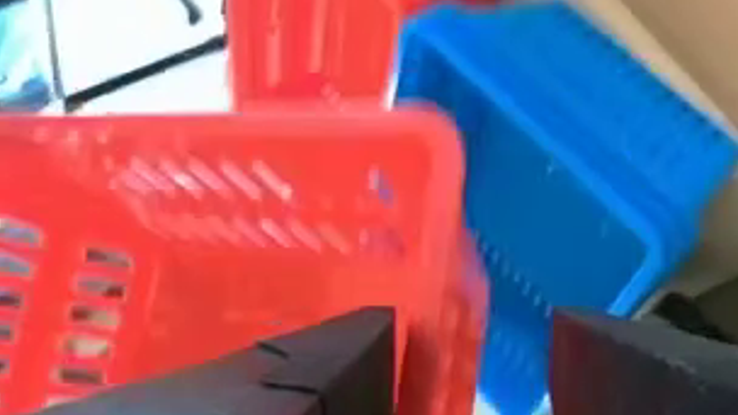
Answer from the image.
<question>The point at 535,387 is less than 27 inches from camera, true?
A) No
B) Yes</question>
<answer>B)</answer>
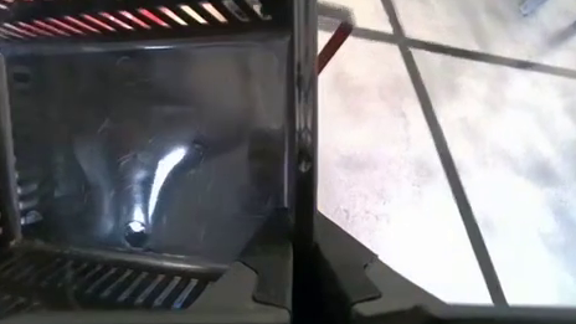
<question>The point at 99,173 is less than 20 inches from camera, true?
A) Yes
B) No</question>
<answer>A)</answer>
